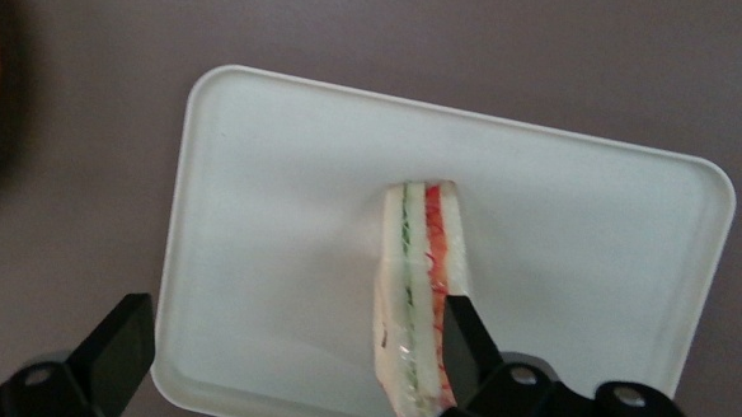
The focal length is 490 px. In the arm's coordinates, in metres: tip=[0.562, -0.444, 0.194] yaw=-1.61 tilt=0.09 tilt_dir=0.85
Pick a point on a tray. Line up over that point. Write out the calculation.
Tray: at (271, 174)
Going straight down, the gripper lands at: (339, 187)
Error right in the image ≈ -0.048 m
Error up in the image ≈ 0.010 m
Image right, in the arm's axes = (cos(yaw), sin(yaw)) = (cos(-1.61), sin(-1.61)) = (-0.039, -0.999)
Image up, in the arm's axes = (-sin(yaw), cos(yaw)) = (0.999, -0.039)
Move = error right * image right + error up * image up = -0.048 * (-0.039, -0.999) + 0.010 * (0.999, -0.039) = (0.012, 0.048) m
New position = tip + move = (0.562, -0.444) + (0.012, 0.048) = (0.574, -0.396) m
Length of the move = sqrt(0.012^2 + 0.048^2) = 0.049 m
Already lined up (within 0.02 m)? 0.049 >= 0.02, so no
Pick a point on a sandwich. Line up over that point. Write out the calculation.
Sandwich: at (417, 298)
Going straight down, the gripper lands at: (339, 187)
Error right in the image ≈ 0.049 m
Error up in the image ≈ -0.050 m
Image right, in the arm's axes = (cos(yaw), sin(yaw)) = (cos(-1.61), sin(-1.61)) = (-0.039, -0.999)
Image up, in the arm's axes = (-sin(yaw), cos(yaw)) = (0.999, -0.039)
Move = error right * image right + error up * image up = 0.049 * (-0.039, -0.999) + (-0.050) * (0.999, -0.039) = (-0.052, -0.047) m
New position = tip + move = (0.562, -0.444) + (-0.052, -0.047) = (0.510, -0.491) m
Length of the move = sqrt((-0.052)^2 + (-0.047)^2) = 0.070 m
Already lined up (within 0.02 m)? 0.070 >= 0.02, so no
